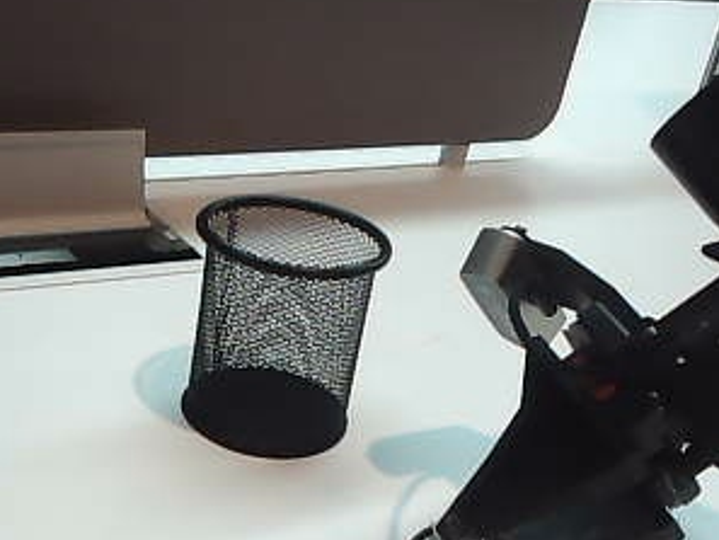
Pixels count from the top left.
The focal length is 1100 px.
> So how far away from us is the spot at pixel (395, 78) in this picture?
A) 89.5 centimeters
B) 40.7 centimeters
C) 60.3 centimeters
A
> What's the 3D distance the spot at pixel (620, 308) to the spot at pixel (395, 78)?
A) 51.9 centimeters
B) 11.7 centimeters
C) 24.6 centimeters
A
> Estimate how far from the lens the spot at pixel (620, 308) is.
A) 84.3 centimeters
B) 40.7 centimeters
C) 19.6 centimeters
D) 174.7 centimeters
B
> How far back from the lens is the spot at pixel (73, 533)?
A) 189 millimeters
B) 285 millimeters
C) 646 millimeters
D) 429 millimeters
D
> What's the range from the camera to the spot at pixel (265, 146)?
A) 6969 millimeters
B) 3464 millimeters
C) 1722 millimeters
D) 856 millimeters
D
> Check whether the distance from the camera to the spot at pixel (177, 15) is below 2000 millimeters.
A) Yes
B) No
A
